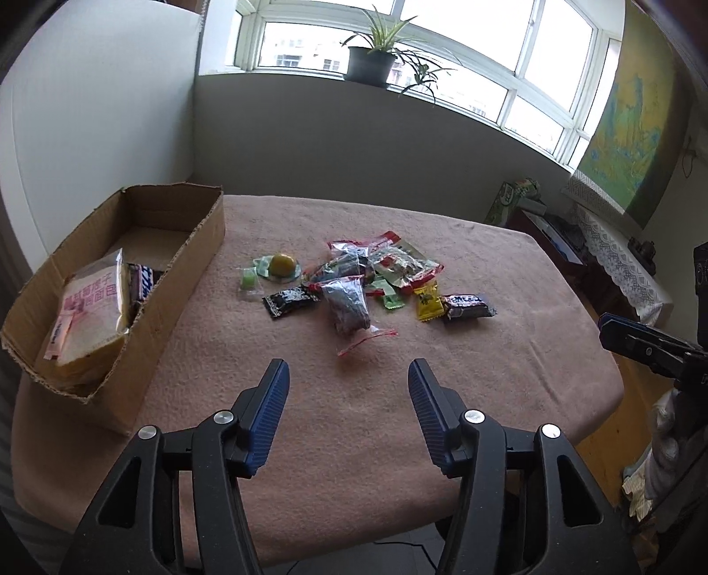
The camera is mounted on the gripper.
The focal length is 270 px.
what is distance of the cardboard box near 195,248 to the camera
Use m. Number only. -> 0.214
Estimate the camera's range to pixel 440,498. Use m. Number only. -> 0.151
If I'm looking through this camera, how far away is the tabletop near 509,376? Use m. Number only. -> 0.242
